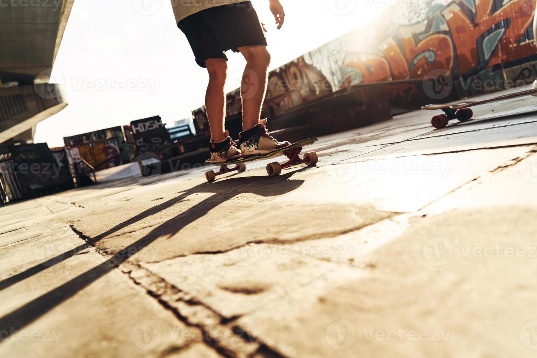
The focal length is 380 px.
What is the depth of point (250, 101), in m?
1.878
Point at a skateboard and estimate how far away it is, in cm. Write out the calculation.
Position in the image: (270, 167)
Edge pixels: (205, 173), (313, 152)
Apparent size = sqrt((313 - 205)^2 + (173 - 152)^2) = 110 px
True size ≈ 58.0 cm
Depth = focal length * true size / apparent size = 380 * 58.0 / 110 = 200.4 cm
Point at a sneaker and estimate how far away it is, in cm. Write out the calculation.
Position in the image: (259, 140)
Edge pixels: (239, 139), (290, 143)
Apparent size = sqrt((290 - 239)^2 + (143 - 139)^2) = 51 px
True size ≈ 26.0 cm
Depth = focal length * true size / apparent size = 380 * 26.0 / 51 = 193.7 cm
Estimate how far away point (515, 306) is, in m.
0.627
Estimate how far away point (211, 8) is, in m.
1.814
